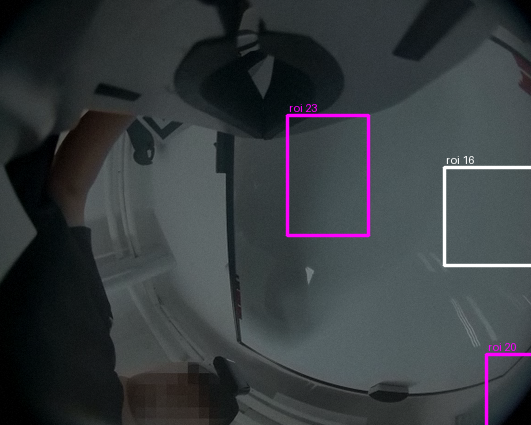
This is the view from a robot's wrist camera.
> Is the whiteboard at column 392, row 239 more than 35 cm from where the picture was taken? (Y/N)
N
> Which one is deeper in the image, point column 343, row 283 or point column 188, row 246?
point column 188, row 246
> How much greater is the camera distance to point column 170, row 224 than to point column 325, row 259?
106.3 cm
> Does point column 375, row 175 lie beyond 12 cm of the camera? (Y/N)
Y
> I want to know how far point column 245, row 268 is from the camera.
29.8 cm
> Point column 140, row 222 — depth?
143.8 cm
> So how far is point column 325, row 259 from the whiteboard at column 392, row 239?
10.1 cm
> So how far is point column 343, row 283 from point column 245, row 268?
20.0 cm
